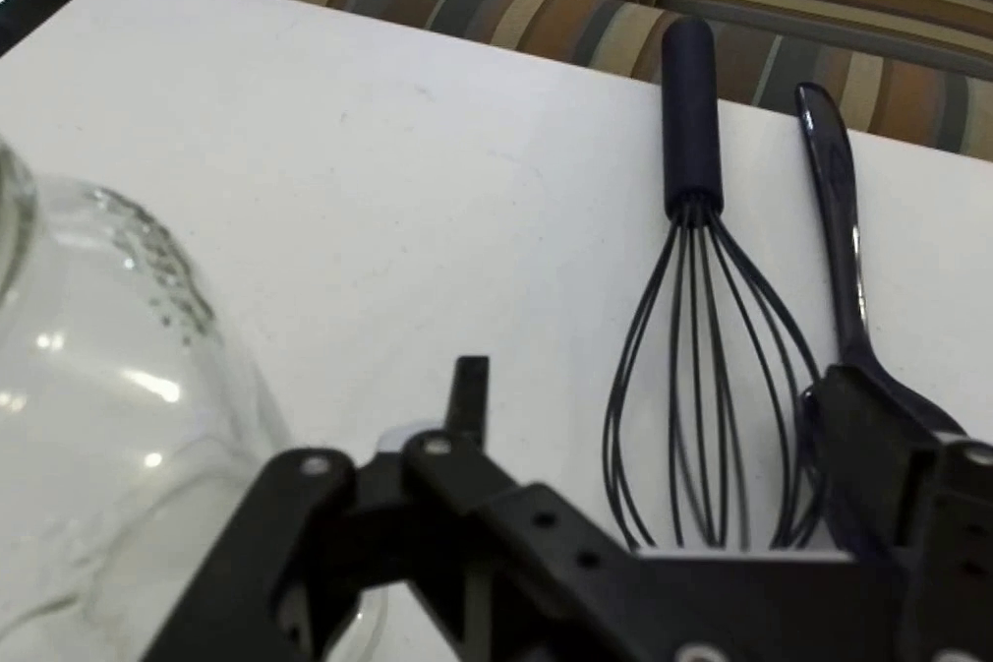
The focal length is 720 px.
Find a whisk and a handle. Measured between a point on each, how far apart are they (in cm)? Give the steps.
Whisk: pixel (702, 250), depth ≈ 27.7 cm
Handle: pixel (689, 83), depth ≈ 31.7 cm
Offset across the image ≈ 7.7 cm
Depth offset = 31.7 - 27.7 = 4.0 cm
Total distance = √(offset across the image² + depth offset²) = √(7.7² + 4.0²) = 8.7 cm
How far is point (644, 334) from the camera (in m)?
0.263
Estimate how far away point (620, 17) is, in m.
0.452
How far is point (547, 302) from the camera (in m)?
0.273
